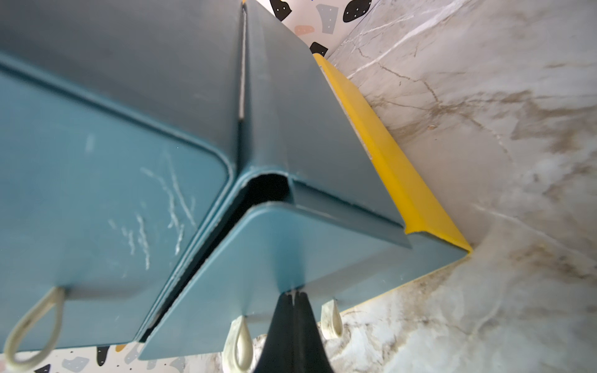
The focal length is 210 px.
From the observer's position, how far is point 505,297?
0.371 ft

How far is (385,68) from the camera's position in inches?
9.27

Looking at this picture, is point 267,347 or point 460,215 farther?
point 460,215

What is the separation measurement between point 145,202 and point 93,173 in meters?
0.012

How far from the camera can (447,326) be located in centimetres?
12.9

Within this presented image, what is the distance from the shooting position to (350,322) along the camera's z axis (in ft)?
0.601

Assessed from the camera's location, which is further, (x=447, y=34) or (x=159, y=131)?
(x=447, y=34)

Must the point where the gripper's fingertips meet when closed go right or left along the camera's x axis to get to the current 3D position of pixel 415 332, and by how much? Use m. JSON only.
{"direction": "right", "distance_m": 0.082}

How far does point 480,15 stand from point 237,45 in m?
0.201

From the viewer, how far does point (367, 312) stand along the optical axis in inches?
6.85

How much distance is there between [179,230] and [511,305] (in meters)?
0.164

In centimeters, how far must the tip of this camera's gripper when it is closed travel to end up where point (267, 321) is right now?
4.7

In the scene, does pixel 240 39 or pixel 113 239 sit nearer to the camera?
pixel 113 239

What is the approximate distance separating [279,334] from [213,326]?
7.1 cm

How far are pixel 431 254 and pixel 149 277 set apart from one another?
129 mm

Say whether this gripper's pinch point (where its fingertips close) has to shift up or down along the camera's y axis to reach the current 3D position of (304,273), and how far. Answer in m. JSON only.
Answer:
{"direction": "up", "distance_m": 0.017}

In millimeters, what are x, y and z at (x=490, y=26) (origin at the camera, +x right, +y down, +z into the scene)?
(148, -112, 157)

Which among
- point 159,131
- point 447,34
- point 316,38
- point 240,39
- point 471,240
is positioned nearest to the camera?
point 159,131

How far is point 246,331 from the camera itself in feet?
0.361

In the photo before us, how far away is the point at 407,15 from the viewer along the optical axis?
0.753ft

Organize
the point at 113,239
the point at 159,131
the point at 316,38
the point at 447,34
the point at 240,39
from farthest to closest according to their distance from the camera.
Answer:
the point at 316,38 → the point at 447,34 → the point at 240,39 → the point at 113,239 → the point at 159,131

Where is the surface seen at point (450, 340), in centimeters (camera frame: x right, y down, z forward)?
(9.5, 8.8, 12.7)

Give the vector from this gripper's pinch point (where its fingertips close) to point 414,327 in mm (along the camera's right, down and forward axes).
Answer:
(82, 41, 49)

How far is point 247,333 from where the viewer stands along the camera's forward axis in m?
0.111

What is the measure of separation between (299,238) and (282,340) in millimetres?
32

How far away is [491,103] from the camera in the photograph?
144 mm

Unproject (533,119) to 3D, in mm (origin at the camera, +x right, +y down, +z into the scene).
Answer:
(142, -37, 124)
